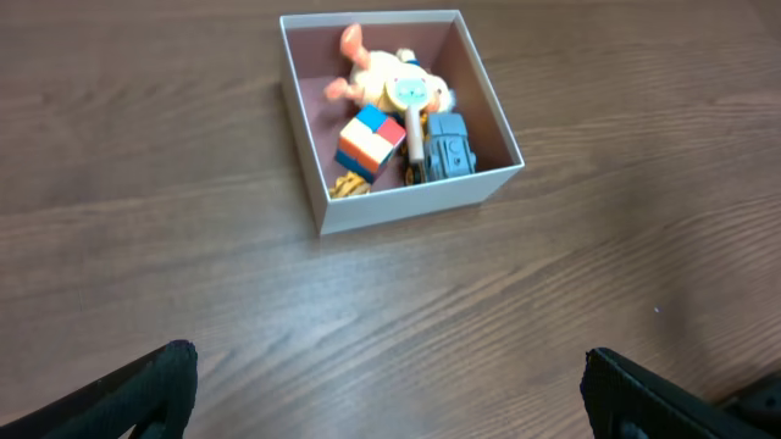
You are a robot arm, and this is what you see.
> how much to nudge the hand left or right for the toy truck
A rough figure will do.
Right by 6 cm.
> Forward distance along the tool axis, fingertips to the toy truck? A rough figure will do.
30 cm.
